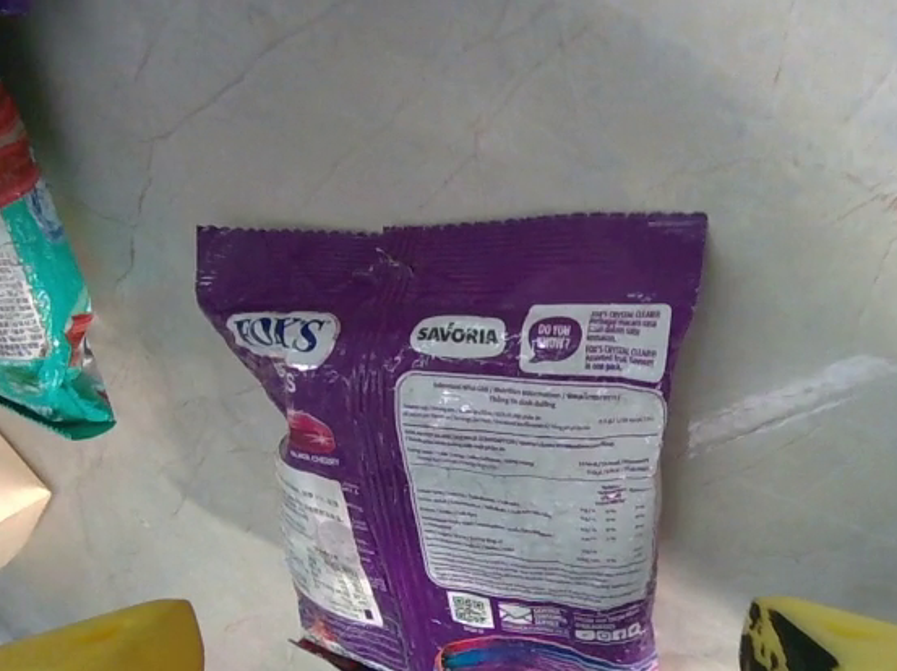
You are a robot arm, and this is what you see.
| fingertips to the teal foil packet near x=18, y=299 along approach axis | 128 millimetres. |
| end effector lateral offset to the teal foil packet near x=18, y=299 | Left: 145 millimetres. |
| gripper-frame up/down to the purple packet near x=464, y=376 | Up: 15 millimetres. |
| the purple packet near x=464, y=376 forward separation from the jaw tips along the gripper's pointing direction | 57 millimetres. |
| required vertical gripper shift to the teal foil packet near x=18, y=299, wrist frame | Up: 9 millimetres. |
